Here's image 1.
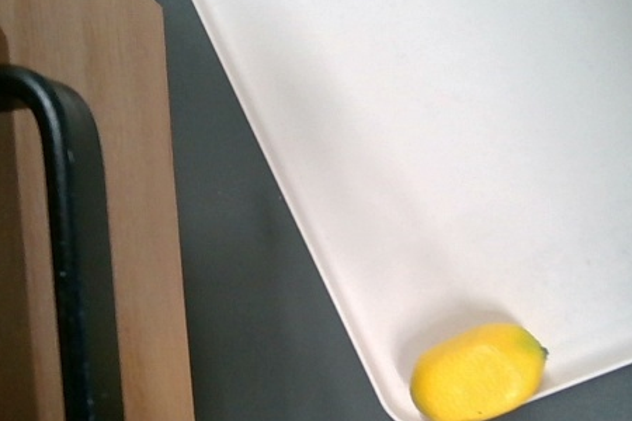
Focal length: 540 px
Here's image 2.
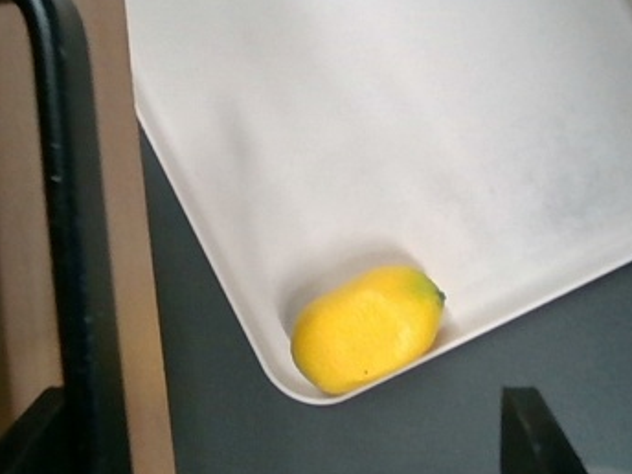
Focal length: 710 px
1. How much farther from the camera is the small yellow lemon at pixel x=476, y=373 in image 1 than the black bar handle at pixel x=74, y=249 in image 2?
181 millimeters.
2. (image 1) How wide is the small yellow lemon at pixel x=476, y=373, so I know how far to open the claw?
Around 52 millimeters.
